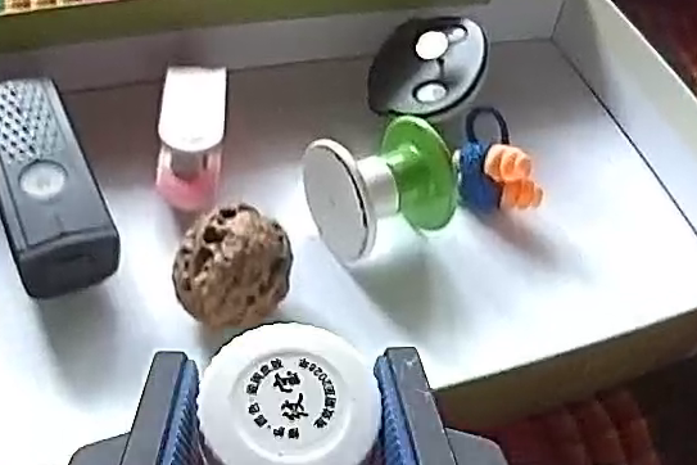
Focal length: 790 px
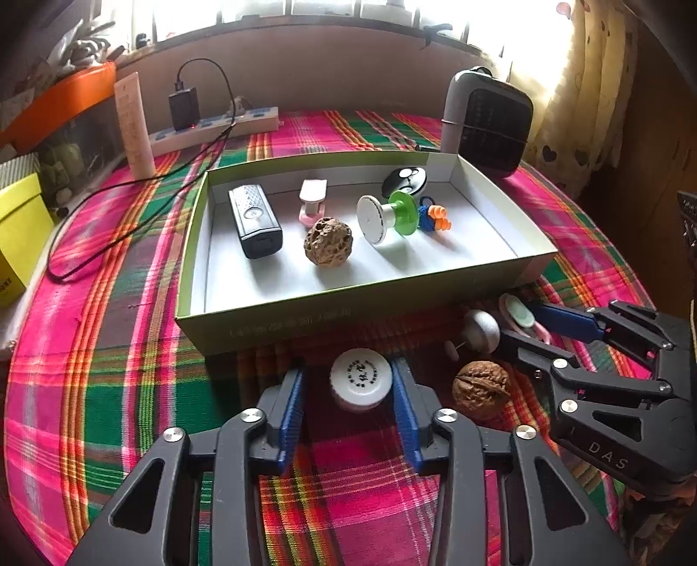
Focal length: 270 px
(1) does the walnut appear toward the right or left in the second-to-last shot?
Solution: left
